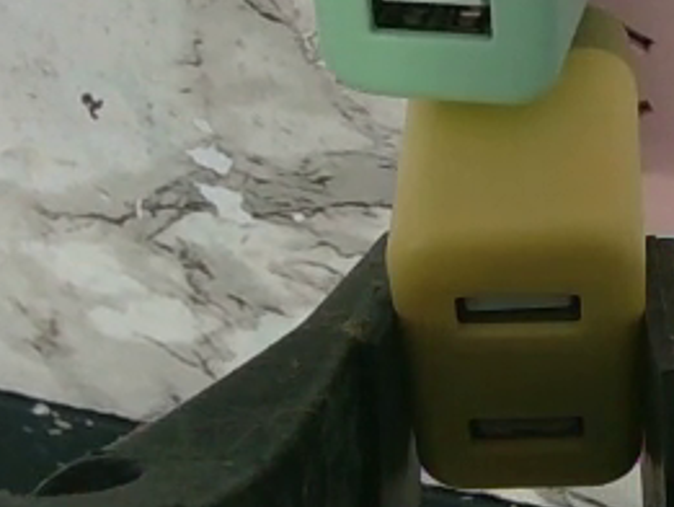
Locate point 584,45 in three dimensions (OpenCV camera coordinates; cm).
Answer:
(2.8, -2.4, 12.6)

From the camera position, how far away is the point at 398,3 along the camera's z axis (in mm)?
114

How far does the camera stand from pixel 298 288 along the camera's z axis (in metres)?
0.25

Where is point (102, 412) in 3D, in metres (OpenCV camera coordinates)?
(-0.054, 0.037, 0.295)

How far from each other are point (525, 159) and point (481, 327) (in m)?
0.02

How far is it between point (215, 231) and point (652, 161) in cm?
10.7

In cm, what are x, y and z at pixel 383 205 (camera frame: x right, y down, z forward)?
(1.0, -1.0, 22.6)

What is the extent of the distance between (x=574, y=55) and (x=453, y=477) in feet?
0.16

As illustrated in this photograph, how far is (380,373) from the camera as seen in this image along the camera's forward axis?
0.12 meters

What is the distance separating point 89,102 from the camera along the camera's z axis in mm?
233

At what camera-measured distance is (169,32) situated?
0.22 metres

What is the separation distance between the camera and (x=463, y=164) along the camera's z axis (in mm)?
115

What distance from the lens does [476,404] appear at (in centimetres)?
12.1

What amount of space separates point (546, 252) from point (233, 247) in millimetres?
144

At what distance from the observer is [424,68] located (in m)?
0.11

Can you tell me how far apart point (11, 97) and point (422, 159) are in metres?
0.14

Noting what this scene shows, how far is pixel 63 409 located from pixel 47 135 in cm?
8.4

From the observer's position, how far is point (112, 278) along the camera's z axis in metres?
0.26
